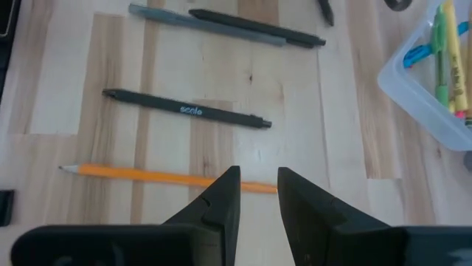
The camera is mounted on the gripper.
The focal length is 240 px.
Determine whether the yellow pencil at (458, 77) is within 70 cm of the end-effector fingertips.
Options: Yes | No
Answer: Yes
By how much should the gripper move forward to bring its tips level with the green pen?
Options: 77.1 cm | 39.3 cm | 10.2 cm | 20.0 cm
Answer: 20.0 cm
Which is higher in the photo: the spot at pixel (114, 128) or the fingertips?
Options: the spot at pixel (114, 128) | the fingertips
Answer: the spot at pixel (114, 128)
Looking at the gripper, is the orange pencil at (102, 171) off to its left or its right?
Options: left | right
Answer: left
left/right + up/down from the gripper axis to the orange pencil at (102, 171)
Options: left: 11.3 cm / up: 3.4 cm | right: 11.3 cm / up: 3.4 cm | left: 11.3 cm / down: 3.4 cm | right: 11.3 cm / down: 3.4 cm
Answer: left: 11.3 cm / down: 3.4 cm
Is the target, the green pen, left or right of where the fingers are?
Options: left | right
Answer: right
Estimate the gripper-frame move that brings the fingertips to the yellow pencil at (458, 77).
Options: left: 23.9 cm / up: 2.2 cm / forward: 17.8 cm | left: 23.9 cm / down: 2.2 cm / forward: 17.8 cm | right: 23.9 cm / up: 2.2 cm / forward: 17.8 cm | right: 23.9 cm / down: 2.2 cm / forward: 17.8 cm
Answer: right: 23.9 cm / up: 2.2 cm / forward: 17.8 cm
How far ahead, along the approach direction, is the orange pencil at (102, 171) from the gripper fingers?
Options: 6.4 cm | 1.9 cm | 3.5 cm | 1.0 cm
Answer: 6.4 cm
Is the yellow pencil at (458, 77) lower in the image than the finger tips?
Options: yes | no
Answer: no
